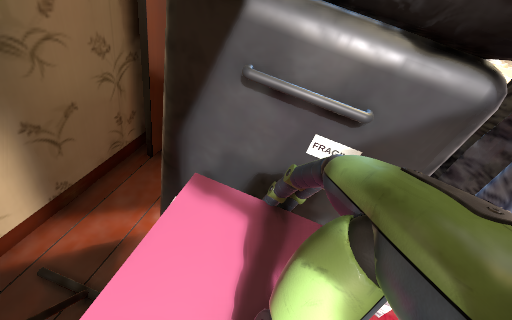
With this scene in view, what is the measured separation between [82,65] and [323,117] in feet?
2.25

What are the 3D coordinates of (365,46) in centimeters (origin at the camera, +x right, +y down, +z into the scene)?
(10.6, -11.0, 23.1)

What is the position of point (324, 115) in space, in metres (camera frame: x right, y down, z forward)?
(0.079, -0.052, 0.276)

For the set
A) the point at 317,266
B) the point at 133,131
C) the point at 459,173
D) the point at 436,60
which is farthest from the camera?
the point at 133,131

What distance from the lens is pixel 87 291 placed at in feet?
1.97

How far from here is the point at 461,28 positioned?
215mm

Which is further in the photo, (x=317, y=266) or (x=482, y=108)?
(x=482, y=108)

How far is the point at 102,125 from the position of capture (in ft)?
2.62

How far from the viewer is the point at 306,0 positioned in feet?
0.78

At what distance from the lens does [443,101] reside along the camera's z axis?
23.6cm

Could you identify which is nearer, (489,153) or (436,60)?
(436,60)

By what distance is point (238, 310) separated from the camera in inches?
5.50

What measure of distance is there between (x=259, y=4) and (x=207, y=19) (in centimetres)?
5.7

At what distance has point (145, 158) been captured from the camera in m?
1.02

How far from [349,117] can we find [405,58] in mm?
72

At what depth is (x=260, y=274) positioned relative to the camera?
0.16 meters

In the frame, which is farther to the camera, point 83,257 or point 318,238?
point 83,257

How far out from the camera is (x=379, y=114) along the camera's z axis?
25.9 centimetres

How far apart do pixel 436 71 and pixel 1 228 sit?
929 millimetres

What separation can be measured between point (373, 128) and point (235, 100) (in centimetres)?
16.5

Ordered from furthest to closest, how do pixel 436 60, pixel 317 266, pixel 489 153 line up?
pixel 489 153 > pixel 436 60 > pixel 317 266

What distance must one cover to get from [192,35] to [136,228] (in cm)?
70.8

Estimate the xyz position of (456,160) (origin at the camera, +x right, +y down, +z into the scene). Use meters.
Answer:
(0.287, 0.001, 0.341)
